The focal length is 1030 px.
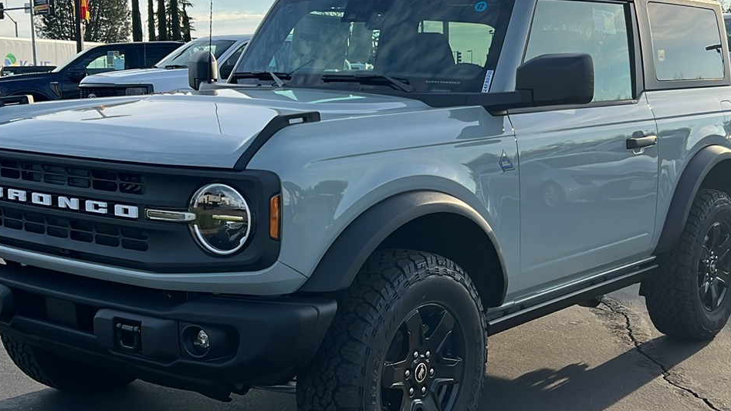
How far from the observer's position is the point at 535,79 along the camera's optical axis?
164 inches

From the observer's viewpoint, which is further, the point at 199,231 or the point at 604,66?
the point at 604,66

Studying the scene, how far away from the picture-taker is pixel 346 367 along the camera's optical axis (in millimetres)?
3516

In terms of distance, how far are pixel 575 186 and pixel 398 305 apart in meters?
1.37

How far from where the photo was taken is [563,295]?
15.6 feet

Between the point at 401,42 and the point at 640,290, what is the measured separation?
84.8 inches

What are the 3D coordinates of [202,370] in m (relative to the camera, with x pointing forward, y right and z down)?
(3.34, -0.53, 0.53)

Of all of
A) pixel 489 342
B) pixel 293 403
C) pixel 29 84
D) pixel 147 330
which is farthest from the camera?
pixel 29 84

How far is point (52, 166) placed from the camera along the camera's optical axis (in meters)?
3.72

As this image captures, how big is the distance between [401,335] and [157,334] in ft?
3.13

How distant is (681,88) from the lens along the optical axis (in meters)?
5.64

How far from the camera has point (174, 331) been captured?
3329mm

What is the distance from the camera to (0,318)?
3825mm

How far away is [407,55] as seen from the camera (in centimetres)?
464

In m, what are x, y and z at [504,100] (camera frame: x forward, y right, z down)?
(4.24, 0.58, -0.43)

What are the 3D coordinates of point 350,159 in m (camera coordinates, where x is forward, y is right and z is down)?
(3.57, -0.05, -0.16)

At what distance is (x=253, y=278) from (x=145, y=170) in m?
0.51

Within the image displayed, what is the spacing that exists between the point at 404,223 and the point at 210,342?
819mm

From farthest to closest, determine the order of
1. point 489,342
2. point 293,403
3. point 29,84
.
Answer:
point 29,84 > point 489,342 > point 293,403

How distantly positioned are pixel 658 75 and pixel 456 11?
54.6 inches

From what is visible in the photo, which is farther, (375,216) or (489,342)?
(489,342)

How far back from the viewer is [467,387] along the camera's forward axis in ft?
13.3

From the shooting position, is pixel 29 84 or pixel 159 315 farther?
pixel 29 84
